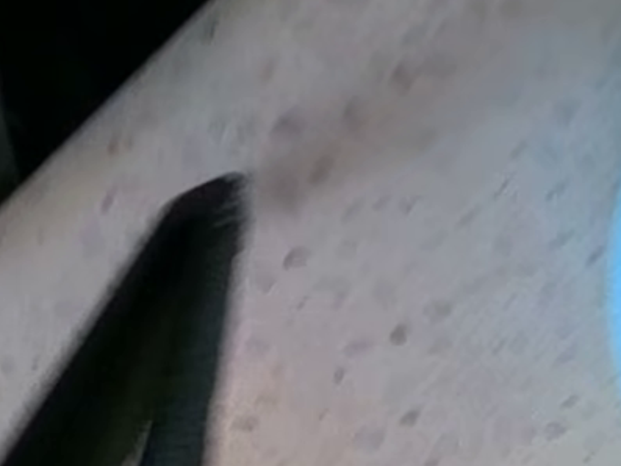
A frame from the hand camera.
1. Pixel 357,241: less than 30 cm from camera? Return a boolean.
True
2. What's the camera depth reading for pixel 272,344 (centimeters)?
Roughly 13.5 cm.
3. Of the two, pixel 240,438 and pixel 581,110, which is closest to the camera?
Pixel 581,110.
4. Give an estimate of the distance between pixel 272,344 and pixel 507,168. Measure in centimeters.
Roughly 3.9 cm.
